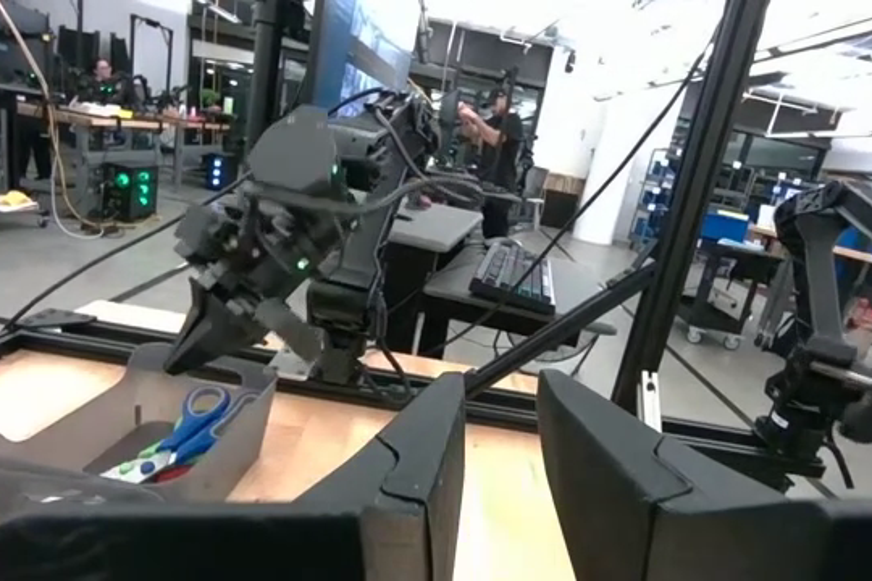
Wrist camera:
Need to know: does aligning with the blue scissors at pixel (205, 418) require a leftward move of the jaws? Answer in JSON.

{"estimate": true}

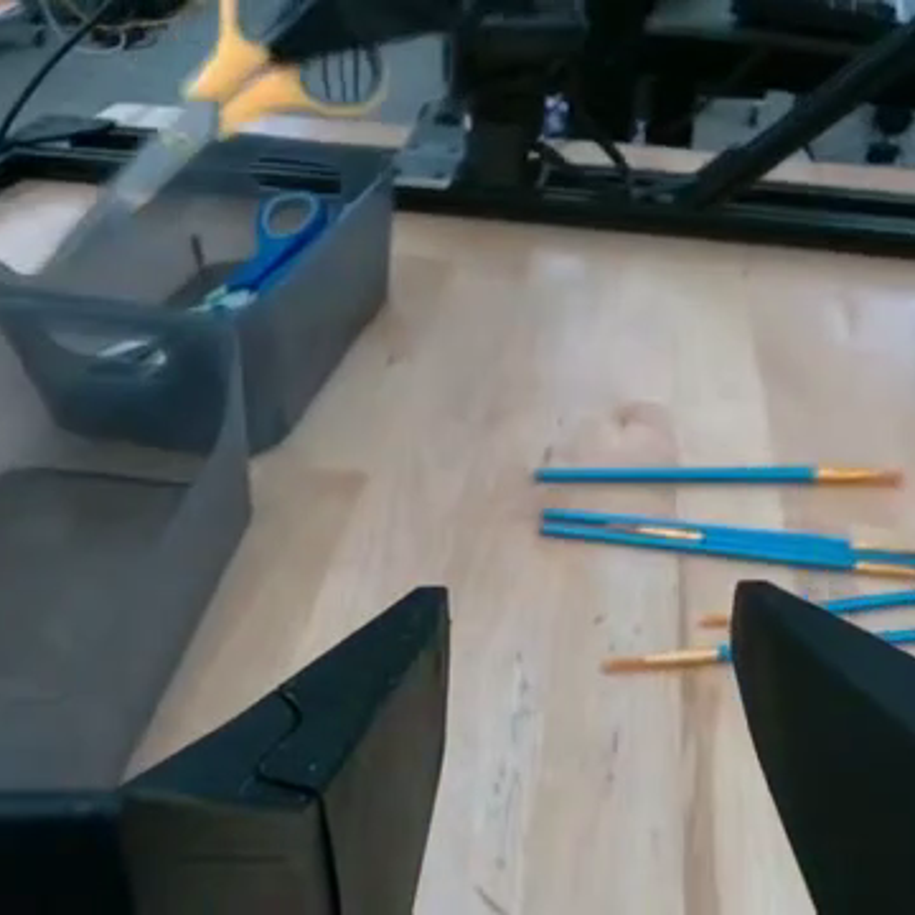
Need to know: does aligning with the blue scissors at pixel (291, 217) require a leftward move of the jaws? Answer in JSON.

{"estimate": true}

